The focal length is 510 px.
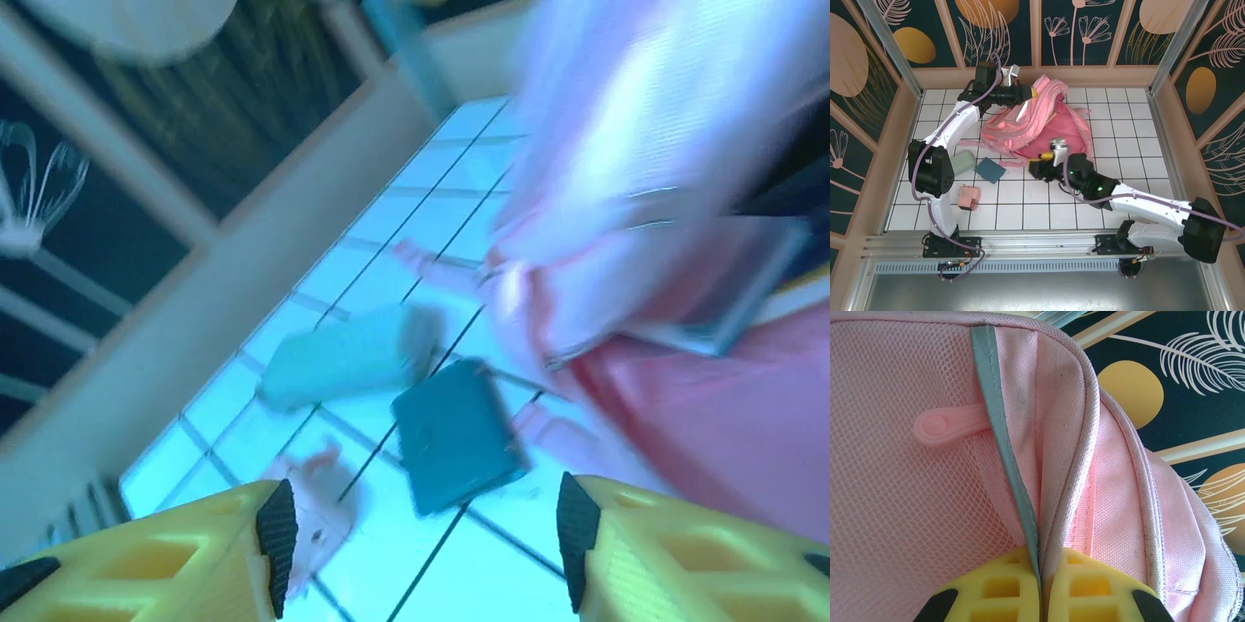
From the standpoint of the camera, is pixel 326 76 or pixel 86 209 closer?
pixel 86 209

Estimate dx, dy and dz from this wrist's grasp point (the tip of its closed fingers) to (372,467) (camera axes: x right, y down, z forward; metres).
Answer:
(-0.035, 0.085, 0.314)

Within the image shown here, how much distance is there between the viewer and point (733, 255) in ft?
0.89

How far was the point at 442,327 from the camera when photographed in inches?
18.65

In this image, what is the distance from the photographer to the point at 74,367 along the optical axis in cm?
57.7

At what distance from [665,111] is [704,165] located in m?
0.03

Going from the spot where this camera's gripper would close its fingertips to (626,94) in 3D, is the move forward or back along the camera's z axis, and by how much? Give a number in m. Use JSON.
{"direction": "forward", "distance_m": 0.090}

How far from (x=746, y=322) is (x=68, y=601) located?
28.6cm

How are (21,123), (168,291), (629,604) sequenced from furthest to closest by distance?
(168,291) > (21,123) > (629,604)

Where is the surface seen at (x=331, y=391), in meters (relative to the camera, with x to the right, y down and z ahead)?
(-0.074, 0.066, 0.455)

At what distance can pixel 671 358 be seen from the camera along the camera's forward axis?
0.29 meters

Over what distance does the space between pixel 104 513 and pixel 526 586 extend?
0.49 meters

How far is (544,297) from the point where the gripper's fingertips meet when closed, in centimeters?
16.5

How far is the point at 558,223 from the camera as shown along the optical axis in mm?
215

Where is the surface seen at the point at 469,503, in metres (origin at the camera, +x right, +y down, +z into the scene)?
(0.037, 0.125, 0.341)

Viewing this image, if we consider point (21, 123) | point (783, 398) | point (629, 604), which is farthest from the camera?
point (21, 123)

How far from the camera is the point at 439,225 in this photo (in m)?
0.59

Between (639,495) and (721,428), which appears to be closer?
(639,495)

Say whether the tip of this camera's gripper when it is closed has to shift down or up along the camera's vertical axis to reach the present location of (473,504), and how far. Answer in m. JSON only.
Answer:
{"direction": "down", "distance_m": 0.091}

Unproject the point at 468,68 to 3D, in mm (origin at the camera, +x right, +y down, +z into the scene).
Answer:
(80, -365, 748)

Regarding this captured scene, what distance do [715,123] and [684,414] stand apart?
16.2 centimetres

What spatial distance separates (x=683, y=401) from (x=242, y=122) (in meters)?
0.60

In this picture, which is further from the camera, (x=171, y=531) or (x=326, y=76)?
(x=326, y=76)

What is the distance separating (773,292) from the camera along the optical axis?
0.26 meters

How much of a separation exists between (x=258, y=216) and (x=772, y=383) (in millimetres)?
595

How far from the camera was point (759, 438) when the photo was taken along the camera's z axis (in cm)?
25.3

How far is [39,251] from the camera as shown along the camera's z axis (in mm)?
539
